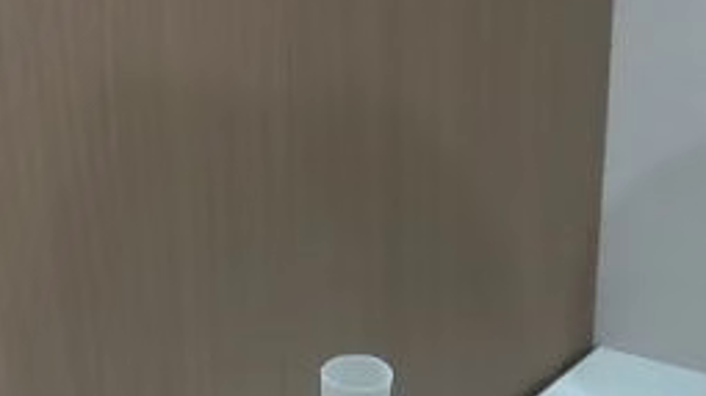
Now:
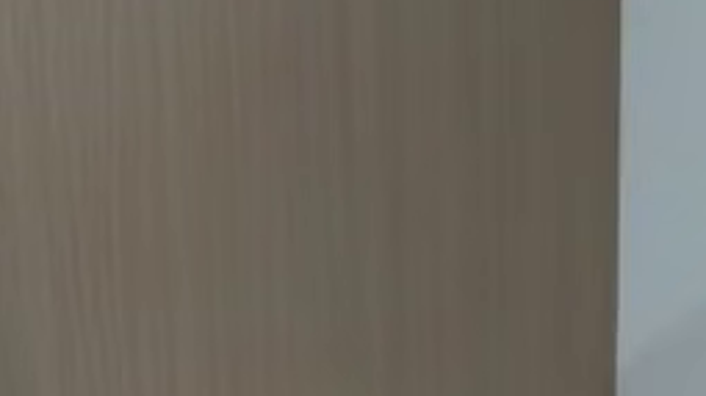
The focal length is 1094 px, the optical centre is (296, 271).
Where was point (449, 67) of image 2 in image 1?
out of view
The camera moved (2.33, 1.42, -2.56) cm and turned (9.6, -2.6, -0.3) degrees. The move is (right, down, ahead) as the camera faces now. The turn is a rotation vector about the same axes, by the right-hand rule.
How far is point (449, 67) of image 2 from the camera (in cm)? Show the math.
Same point in image 1: out of view, so can't triangulate
Depth by eye ≈ 62.8 cm
